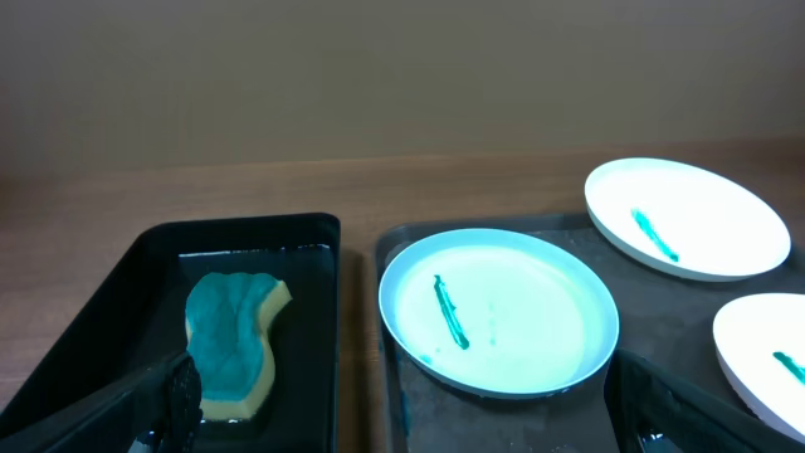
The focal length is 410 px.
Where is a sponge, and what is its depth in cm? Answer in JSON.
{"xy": [233, 340], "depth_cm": 28.0}
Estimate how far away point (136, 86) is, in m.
0.52
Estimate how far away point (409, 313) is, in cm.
33.6
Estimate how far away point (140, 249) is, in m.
0.37
